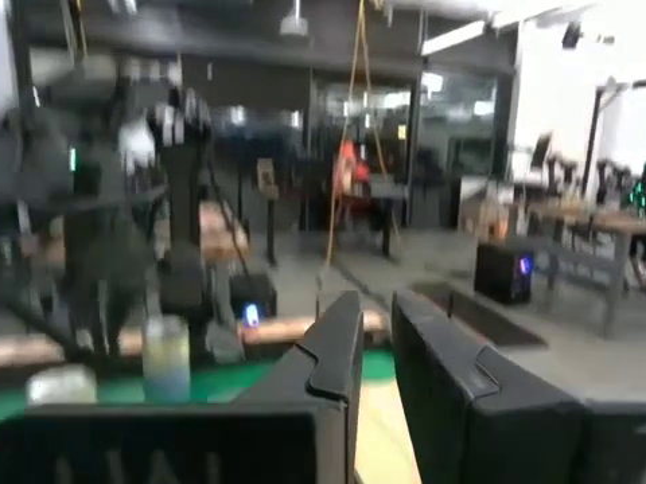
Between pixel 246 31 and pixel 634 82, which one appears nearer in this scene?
pixel 634 82

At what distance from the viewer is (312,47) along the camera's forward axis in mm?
4569

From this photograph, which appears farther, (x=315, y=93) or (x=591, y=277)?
(x=315, y=93)

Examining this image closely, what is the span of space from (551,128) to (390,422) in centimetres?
482.2

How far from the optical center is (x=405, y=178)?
16.413 feet

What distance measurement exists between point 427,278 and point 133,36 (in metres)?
3.668

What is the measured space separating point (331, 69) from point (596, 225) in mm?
3000

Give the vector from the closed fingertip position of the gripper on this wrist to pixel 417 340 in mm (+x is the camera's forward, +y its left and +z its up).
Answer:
(-27, -2, 0)

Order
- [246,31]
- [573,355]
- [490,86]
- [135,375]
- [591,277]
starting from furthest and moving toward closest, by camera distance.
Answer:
[490,86] > [246,31] > [591,277] > [573,355] > [135,375]

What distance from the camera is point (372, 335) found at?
85.1cm

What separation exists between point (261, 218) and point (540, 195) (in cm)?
279.3

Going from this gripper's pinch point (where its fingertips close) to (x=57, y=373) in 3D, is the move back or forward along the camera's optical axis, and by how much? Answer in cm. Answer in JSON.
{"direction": "forward", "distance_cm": 60.8}

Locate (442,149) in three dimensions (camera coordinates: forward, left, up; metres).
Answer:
(4.991, -1.377, 1.062)

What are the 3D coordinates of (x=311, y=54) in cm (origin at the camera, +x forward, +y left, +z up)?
(457.8, 11.3, 196.0)

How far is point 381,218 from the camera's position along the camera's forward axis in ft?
16.609

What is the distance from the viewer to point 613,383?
235.9cm

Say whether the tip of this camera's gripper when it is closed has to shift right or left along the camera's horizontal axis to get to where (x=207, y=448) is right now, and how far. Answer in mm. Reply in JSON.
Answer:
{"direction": "left", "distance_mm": 26}

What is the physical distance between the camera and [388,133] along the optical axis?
4866 millimetres

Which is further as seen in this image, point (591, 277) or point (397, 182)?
point (397, 182)

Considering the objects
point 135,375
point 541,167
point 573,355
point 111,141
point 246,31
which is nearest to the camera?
point 111,141

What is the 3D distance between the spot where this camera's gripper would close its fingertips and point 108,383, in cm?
71.1

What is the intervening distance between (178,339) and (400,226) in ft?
15.162

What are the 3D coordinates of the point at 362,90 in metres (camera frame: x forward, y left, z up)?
(4.734, -0.436, 1.641)

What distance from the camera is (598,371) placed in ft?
8.203

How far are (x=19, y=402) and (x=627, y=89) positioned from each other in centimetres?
480.8

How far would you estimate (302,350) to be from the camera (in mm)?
73

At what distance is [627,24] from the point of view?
13.269 feet
